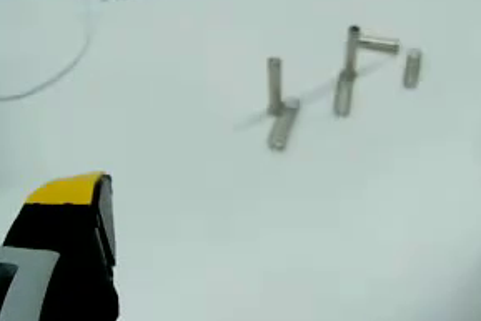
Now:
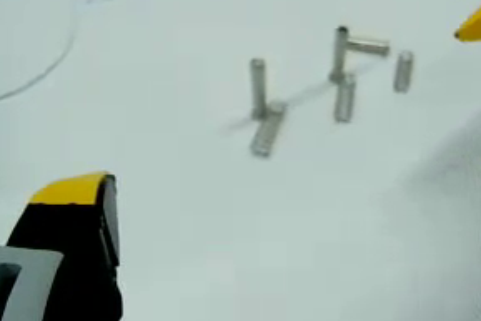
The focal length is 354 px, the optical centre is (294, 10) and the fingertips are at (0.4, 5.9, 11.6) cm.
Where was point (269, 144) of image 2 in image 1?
[284, 139]
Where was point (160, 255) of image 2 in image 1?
[168, 249]
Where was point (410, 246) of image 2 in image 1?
[418, 240]
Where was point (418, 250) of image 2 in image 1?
[426, 243]
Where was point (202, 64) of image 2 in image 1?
[217, 62]
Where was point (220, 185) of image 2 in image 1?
[236, 179]
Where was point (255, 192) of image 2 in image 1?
[267, 187]
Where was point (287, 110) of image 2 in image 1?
[301, 106]
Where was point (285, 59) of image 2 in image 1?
[298, 56]
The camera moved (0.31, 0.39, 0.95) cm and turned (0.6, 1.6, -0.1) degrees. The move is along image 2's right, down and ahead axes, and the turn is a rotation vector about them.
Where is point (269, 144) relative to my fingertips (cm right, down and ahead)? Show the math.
Match in image 1: (284, 139)
Lens distortion: small
Corrected for the turn = (284, 139) rotated by (-0.6, -1.6, 0.1) degrees = (274, 143)
Disparity in x = 274 − 269 = 5 px, too small to triangulate
Estimated depth ≈ 26.8 cm
Right of the camera ≈ -2.0 cm
Down from the camera ≈ 10.7 cm
From the fingertips = (right, down, depth) − fingertips = (-2.0, 10.7, 26.8) − (0.4, 5.9, 11.6) = (-2.4, 4.8, 15.2) cm
Between the fingers? no
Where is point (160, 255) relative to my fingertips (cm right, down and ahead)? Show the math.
Match in image 1: (168, 249)
Lens distortion: too large to triangulate
Estimated depth ≈ 17.7 cm
Right of the camera ≈ -8.7 cm
Down from the camera ≈ 15.9 cm
From the fingertips = (right, down, depth) − fingertips = (-8.7, 15.9, 17.7) − (0.4, 5.9, 11.6) = (-9.1, 10.0, 6.1) cm
Between the fingers? no
